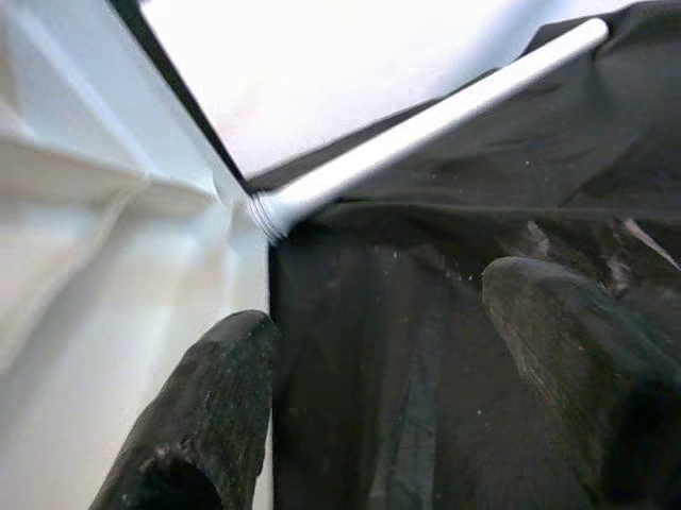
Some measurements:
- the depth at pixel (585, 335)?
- 0.065 meters.
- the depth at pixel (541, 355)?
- 0.082 meters.
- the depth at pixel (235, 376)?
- 0.076 meters.
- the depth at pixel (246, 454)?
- 0.073 meters.
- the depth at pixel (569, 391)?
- 0.073 meters.
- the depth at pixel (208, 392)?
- 0.068 meters.
